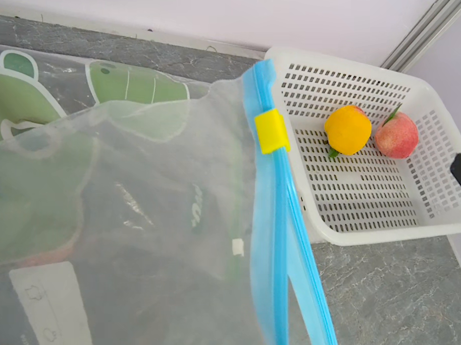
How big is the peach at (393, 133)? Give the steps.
Actual size ≈ 6.5 cm
Opposite edges: (383, 124), (413, 151)
Size in pixels = √((413 - 383)² + (151 - 124)²) = 40 px
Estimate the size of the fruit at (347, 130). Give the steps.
Actual size ≈ 6.7 cm
Opposite edges: (327, 134), (371, 126)
Size in pixels = √((371 - 327)² + (134 - 126)²) = 45 px
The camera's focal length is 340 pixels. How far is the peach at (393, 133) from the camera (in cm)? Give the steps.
Distance = focal length · actual size / size in pixels = 340 · 6.5 / 40 = 55.2 cm
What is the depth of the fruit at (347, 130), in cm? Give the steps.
Distance = focal length · actual size / size in pixels = 340 · 6.7 / 45 = 50.6 cm
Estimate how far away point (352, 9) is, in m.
0.60
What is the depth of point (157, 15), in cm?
51.0
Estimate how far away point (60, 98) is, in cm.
30.9
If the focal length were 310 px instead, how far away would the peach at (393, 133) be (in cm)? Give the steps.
Distance = focal length · actual size / size in pixels = 310 · 6.5 / 40 = 50.4 cm
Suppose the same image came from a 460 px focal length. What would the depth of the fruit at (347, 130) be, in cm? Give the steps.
Distance = focal length · actual size / size in pixels = 460 · 6.7 / 45 = 68.5 cm
